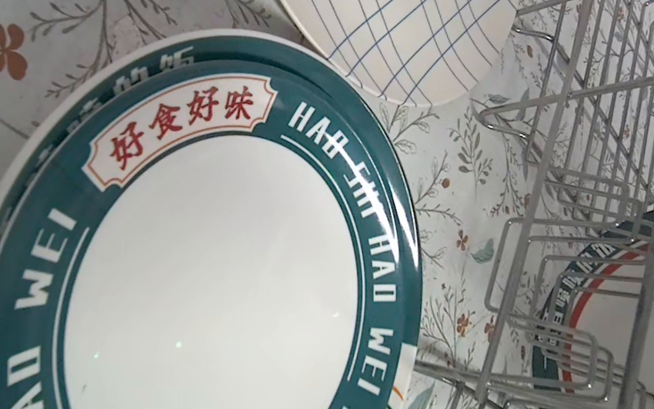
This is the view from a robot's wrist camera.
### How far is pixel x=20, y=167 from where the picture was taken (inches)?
roughly 5.3 in

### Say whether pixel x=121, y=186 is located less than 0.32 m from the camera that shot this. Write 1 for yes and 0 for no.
1

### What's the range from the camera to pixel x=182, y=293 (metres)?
roughly 0.195 m

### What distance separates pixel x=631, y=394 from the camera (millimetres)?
roughly 205 mm

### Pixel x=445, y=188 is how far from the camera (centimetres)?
roughly 32.8 cm

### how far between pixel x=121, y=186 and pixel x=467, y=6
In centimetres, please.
roughly 25.1 cm

